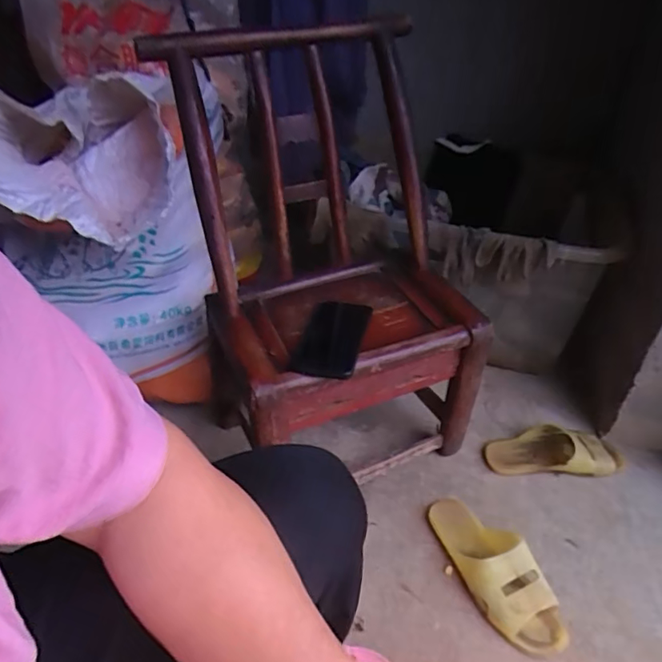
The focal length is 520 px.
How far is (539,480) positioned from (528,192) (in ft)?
2.357

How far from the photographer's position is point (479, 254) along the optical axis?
2.944 ft

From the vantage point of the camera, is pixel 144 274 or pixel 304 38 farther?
pixel 144 274

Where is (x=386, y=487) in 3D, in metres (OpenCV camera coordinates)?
(0.092, 0.261, 0.873)

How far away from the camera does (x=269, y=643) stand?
0.859 feet

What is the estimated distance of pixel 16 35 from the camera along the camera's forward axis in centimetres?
105.9

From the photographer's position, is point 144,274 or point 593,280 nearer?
point 144,274

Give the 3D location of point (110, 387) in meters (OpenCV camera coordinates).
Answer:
(-0.117, 0.030, 0.277)

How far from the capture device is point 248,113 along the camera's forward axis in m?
1.150

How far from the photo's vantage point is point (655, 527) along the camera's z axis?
2.760 feet

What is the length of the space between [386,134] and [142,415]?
998mm

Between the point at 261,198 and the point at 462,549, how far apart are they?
859 mm

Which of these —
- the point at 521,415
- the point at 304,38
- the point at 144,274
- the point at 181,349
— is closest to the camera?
the point at 304,38

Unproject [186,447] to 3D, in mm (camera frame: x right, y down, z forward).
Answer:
(-88, 71, 320)

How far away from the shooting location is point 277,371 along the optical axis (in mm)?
681

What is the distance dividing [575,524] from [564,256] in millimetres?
430

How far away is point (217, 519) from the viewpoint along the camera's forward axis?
0.298m

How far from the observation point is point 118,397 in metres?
0.279

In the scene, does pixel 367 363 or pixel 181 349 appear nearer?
pixel 367 363

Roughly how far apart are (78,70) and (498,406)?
1016 millimetres

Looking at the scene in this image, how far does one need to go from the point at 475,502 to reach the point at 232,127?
34.96 inches

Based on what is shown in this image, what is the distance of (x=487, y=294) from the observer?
0.975 m

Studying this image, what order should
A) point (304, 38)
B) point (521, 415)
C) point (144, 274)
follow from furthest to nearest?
point (521, 415) → point (144, 274) → point (304, 38)
